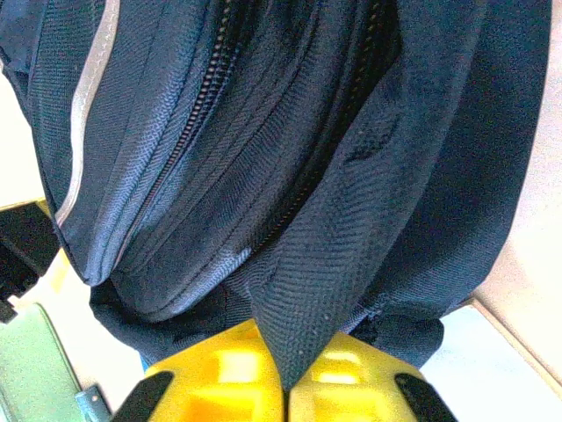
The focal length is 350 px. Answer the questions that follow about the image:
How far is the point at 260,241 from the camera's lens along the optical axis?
0.113m

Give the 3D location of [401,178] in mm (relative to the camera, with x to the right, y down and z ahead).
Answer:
(26, -7, 74)

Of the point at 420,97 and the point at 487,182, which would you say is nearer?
the point at 420,97

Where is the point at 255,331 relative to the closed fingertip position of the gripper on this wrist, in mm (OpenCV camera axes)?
(-7, -5, -12)

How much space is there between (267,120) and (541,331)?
5.37 inches

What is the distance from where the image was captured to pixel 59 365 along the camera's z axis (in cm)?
49.6

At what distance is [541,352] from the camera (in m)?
0.139

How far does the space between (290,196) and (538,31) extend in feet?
0.309

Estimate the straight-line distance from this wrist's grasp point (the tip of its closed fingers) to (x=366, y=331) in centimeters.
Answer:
5.2

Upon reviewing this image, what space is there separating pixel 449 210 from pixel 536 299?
55 millimetres

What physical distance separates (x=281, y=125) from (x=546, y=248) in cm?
11.1

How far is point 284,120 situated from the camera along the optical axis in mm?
104

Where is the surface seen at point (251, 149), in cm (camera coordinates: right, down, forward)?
(-0.9, -2.0, 11.2)

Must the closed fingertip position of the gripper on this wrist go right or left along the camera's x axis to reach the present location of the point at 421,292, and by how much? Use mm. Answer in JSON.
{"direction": "right", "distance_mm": 50}

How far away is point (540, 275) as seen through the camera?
0.435 ft

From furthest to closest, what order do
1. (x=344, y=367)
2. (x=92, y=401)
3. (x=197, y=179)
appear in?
1. (x=92, y=401)
2. (x=197, y=179)
3. (x=344, y=367)

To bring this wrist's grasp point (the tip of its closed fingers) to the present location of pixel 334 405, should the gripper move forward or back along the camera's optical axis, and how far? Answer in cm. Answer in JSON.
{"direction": "back", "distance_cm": 3.4}

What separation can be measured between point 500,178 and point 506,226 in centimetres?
1.7

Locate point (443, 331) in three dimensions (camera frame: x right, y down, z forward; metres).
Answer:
(0.067, 0.049, 0.141)

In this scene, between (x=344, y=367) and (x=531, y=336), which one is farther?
(x=531, y=336)

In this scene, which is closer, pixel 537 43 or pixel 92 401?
pixel 537 43

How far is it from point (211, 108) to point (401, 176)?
0.212ft

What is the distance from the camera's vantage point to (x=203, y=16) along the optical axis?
0.092 meters

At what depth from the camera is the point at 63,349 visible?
507mm

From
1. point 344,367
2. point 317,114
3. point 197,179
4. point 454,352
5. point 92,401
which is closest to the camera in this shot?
point 344,367

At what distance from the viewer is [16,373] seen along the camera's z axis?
46.2cm

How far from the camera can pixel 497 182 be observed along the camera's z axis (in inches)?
4.60
